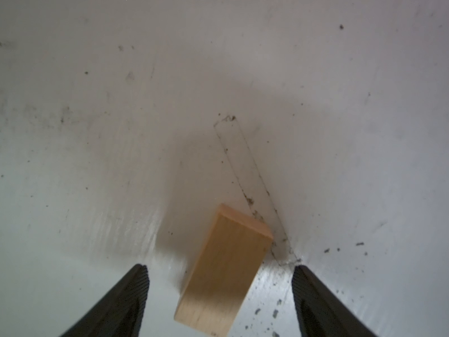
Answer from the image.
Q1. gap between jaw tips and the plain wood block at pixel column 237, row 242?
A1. Roughly 2.1 cm.

